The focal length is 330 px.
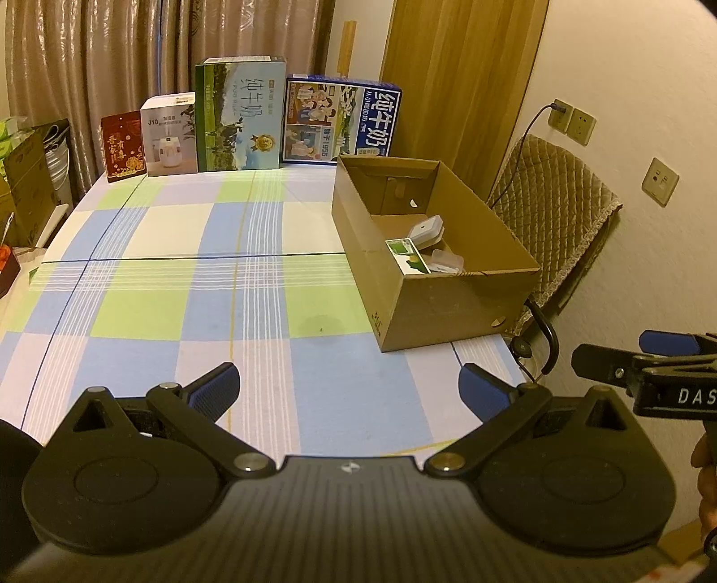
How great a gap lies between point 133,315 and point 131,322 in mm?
15

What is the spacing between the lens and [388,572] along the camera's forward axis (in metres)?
0.035

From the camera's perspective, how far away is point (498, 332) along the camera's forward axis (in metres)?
0.471

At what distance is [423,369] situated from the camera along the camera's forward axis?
41.3 centimetres

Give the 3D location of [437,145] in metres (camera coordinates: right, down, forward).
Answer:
(0.266, -0.428, 0.942)

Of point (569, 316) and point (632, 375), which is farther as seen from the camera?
point (569, 316)

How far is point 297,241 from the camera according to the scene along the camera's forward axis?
1.887 ft

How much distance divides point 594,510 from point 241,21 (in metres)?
1.703

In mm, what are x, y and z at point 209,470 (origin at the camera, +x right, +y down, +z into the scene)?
(-27, 36, 54)

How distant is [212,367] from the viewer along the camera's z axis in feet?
1.220

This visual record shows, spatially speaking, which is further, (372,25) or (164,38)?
(164,38)

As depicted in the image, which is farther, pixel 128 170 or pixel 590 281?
pixel 590 281

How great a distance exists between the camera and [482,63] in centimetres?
77.0

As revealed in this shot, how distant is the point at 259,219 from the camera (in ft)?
1.996

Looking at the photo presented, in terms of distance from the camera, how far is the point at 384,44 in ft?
2.345

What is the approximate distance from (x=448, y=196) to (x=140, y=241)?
0.580m

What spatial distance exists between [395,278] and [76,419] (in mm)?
322
